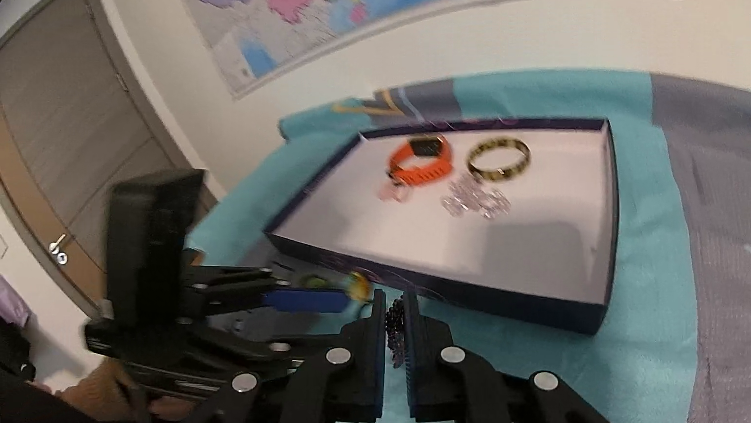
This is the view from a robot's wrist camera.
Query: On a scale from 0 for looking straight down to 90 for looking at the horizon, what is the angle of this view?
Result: 56 degrees
